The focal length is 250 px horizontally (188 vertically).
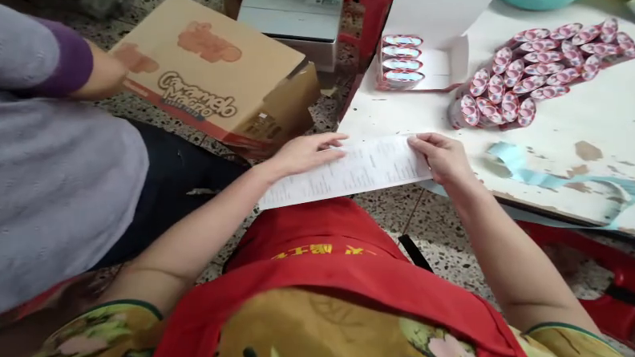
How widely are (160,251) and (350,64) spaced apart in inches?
47.55

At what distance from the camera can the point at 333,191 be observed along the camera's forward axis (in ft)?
1.415

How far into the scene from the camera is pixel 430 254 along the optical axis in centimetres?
127.6

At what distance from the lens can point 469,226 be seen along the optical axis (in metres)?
0.359

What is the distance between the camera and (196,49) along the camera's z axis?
0.509 m

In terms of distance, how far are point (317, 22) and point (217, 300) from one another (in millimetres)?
878

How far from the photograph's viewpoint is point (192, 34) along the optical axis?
0.502m

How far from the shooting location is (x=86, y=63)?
224 mm

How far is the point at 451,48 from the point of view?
52.2cm

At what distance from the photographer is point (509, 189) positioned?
0.581 m

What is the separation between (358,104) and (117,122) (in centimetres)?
45.5

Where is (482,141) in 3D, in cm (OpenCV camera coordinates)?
(39.2, -11.5, 56.9)

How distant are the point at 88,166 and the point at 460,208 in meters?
0.477

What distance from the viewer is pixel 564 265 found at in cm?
127.5

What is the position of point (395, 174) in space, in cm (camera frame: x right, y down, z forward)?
(12.6, -1.1, 40.4)

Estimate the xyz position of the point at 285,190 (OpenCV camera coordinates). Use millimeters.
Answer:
(-54, 25, 451)

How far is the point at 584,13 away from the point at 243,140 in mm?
944
